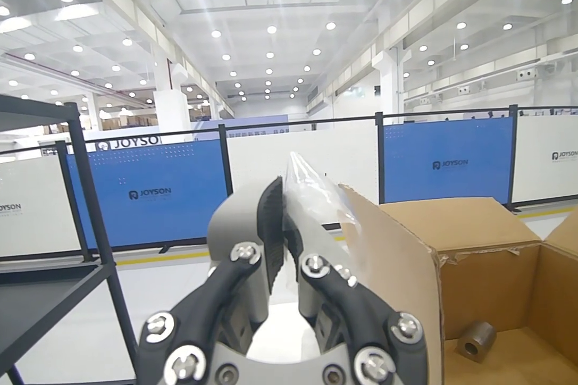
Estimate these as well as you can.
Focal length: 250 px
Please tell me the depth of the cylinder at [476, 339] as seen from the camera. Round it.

~14in

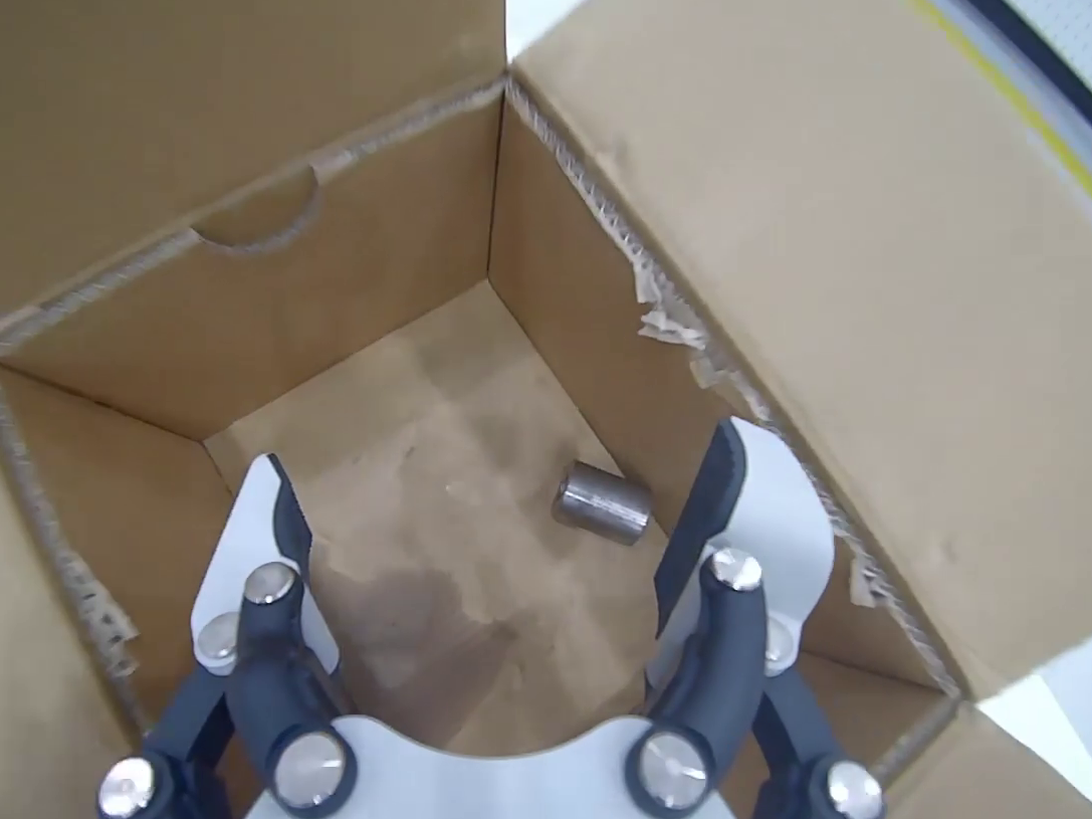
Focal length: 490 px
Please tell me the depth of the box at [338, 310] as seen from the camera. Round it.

~11in

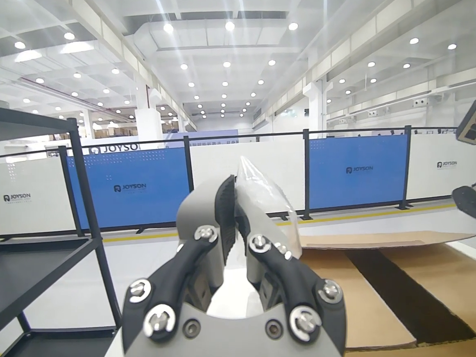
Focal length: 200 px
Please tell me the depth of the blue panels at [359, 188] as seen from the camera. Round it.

~102in

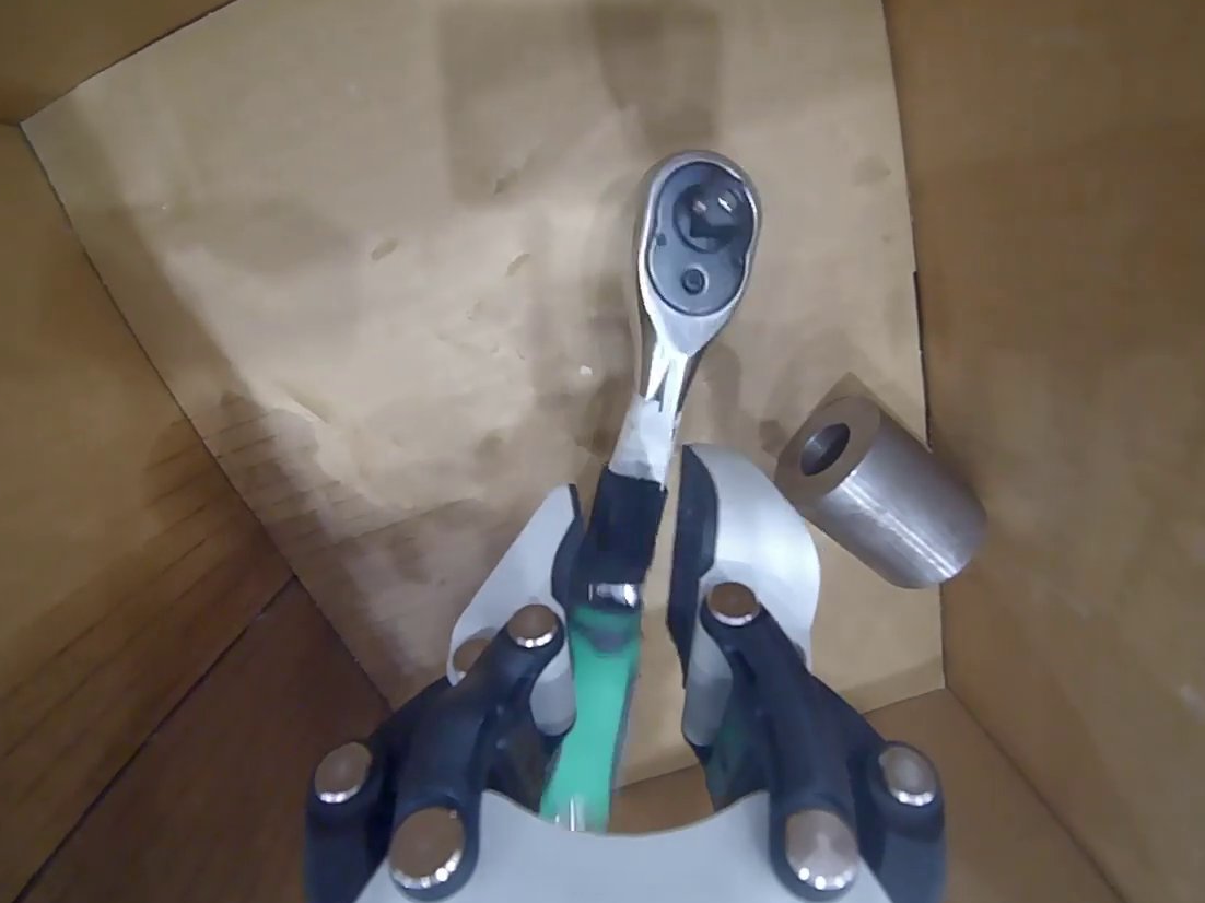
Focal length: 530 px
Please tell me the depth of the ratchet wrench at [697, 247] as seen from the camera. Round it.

~5in

